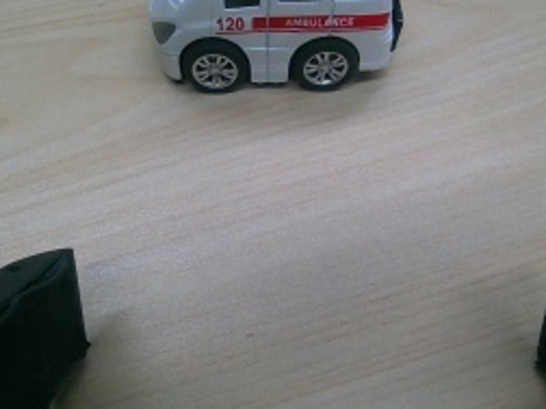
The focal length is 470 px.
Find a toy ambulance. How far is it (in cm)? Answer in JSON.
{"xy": [276, 33], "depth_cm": 11.2}
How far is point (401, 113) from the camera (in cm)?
12.3
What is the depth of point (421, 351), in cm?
9.6
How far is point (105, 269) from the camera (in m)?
0.104
